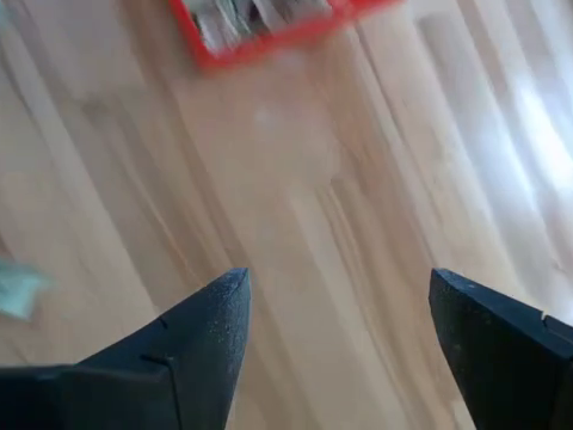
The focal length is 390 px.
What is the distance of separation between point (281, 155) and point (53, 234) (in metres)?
0.120

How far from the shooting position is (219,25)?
0.642 feet

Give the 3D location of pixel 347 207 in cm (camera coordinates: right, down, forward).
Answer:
(3.8, -0.5, 23.3)

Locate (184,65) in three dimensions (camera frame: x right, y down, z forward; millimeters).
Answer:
(-54, -80, 210)

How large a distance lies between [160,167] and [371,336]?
15.5 centimetres

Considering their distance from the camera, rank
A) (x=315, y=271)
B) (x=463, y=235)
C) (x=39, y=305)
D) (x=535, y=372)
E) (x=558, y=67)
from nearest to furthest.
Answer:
(x=535, y=372), (x=39, y=305), (x=315, y=271), (x=463, y=235), (x=558, y=67)

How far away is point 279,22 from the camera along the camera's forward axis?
208mm

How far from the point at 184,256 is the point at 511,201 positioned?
0.752ft

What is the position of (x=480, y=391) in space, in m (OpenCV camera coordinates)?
(0.041, 0.037, 0.079)

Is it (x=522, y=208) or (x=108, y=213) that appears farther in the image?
(x=522, y=208)

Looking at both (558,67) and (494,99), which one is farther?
(558,67)

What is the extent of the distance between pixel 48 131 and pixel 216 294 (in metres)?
0.151

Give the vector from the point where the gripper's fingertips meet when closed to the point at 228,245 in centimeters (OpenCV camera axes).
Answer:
(-4.8, -0.2, 10.2)

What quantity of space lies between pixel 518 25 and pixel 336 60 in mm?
163

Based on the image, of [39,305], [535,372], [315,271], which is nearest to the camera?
[535,372]

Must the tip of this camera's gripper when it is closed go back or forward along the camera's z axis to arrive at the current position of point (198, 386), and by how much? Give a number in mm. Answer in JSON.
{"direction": "back", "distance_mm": 38}

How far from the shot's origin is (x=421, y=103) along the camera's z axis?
25.4cm

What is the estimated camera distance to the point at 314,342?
0.726 ft

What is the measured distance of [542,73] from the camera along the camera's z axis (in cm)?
29.0

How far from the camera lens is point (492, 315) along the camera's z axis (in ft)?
0.243

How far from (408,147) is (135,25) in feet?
0.568

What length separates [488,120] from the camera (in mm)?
271

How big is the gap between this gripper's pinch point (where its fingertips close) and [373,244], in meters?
0.133

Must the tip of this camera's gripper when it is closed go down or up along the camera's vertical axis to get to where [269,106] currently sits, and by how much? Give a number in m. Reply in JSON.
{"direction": "up", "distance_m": 0.081}

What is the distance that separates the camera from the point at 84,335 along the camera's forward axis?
0.616ft

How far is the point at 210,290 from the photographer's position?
0.298 ft

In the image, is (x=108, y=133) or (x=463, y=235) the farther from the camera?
(x=463, y=235)
